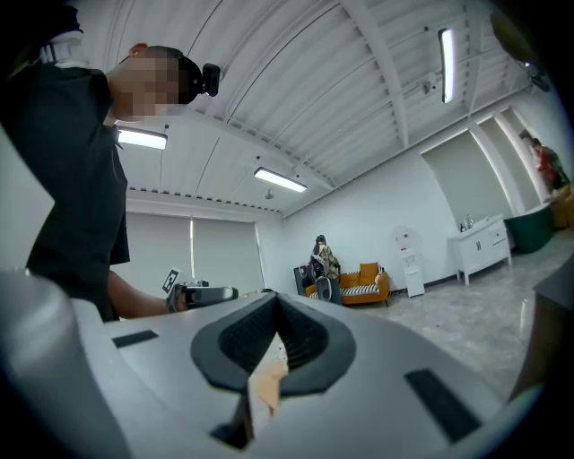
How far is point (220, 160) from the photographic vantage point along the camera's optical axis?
1929 millimetres

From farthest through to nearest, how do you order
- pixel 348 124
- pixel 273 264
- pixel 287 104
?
1. pixel 273 264
2. pixel 348 124
3. pixel 287 104

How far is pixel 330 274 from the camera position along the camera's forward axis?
230.3 cm

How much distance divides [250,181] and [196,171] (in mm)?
1030

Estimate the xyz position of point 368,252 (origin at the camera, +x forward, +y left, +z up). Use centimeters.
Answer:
(258.3, -189.7, -50.4)

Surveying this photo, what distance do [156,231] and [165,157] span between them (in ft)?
5.179

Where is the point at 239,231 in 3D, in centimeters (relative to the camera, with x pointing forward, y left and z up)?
(350.3, 105.4, -7.5)

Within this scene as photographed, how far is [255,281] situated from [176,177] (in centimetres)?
290.5

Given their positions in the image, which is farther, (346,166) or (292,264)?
(292,264)

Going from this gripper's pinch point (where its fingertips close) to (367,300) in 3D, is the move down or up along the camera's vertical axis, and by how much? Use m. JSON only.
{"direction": "down", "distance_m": 1.220}

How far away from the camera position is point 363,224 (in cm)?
269.2

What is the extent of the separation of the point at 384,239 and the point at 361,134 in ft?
6.697

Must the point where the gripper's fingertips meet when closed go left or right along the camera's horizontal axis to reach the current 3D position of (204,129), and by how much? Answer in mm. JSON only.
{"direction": "left", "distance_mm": 931}

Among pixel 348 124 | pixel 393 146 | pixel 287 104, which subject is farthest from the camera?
pixel 393 146

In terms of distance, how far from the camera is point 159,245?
7.233ft

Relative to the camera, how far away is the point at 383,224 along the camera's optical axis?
7.828ft

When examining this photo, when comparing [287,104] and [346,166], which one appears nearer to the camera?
[287,104]

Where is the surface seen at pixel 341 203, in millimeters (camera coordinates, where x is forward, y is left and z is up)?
(3101, -1498, 610)

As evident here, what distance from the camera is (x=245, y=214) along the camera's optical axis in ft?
11.814

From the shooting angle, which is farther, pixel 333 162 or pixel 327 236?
pixel 327 236

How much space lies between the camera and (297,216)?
4.090m

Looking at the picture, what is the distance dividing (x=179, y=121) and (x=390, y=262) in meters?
3.968

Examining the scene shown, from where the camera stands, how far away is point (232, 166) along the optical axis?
83.23 inches

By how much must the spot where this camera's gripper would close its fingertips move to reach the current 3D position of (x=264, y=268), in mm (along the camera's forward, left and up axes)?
(3437, 413, -1012)

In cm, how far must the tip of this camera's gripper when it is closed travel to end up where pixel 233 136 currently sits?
185.2

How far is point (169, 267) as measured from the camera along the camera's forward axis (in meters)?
2.214

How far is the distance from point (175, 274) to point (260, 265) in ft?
11.364
